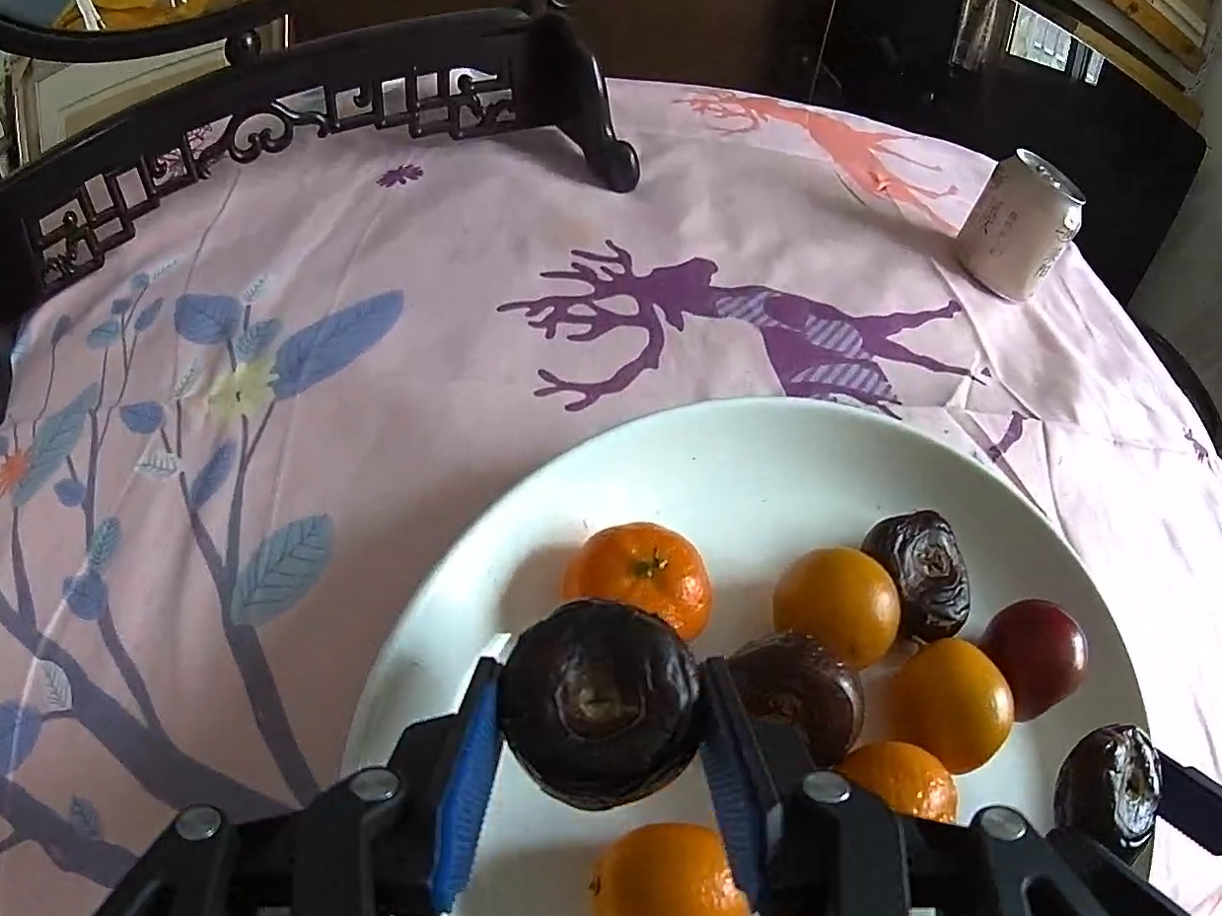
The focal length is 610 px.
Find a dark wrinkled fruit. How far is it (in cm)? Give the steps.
Location: (600, 685)
Endpoints: (499, 704), (695, 704)
Size in pixels = 695 - 499 = 196 px
Actual size ≈ 3.6 cm
Distance from the camera = focal length × actual size / size in pixels = 610 × 3.6 / 196 = 11.2 cm
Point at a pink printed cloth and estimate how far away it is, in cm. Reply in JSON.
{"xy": [123, 605], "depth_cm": 16.0}
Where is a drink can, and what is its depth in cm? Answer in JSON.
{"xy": [1022, 223], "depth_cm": 26.1}
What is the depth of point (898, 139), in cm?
41.7
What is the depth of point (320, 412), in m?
0.201
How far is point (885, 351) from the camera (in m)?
0.251
